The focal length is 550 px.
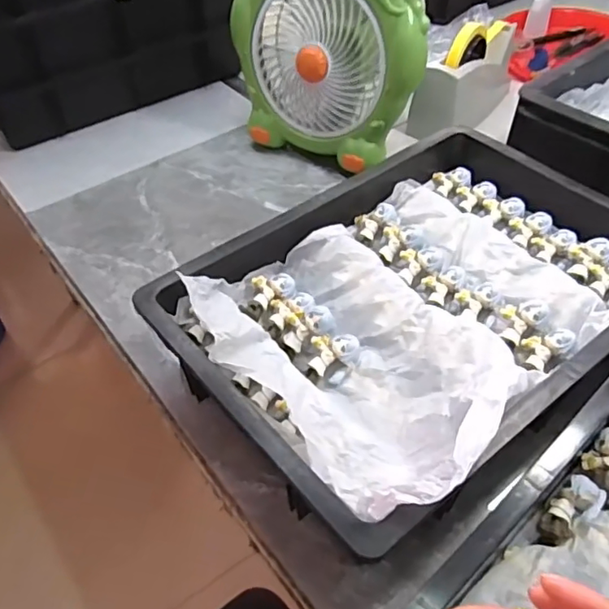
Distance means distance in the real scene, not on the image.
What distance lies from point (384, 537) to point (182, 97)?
777 millimetres

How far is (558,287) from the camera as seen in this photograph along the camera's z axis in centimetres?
52.9

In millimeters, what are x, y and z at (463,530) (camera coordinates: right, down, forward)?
(123, 177, 419)

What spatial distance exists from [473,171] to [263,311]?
1.021 feet

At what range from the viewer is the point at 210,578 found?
1.04 metres

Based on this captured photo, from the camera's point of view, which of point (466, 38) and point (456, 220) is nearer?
point (456, 220)

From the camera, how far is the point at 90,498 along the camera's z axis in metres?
1.67

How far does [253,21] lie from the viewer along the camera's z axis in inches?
27.57

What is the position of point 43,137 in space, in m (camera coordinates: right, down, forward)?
(-0.391, -0.246, 0.828)

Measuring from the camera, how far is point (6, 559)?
61.35 inches

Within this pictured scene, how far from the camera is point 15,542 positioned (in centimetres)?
157.5

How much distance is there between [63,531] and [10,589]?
21.4 cm

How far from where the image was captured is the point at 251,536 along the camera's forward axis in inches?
17.19

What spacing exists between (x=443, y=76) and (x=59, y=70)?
511 mm

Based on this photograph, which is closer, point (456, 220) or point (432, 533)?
point (432, 533)

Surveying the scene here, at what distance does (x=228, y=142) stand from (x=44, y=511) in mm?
1361

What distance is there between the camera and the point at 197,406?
0.50 metres

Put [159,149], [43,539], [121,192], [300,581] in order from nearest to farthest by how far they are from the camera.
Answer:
[300,581], [121,192], [159,149], [43,539]

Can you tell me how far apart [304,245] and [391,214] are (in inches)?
4.16

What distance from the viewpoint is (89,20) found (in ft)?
2.44

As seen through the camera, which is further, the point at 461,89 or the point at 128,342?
the point at 461,89

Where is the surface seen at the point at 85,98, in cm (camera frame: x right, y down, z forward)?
(-31.9, -29.4, 81.2)

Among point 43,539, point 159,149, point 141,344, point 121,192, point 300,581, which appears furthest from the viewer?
point 43,539
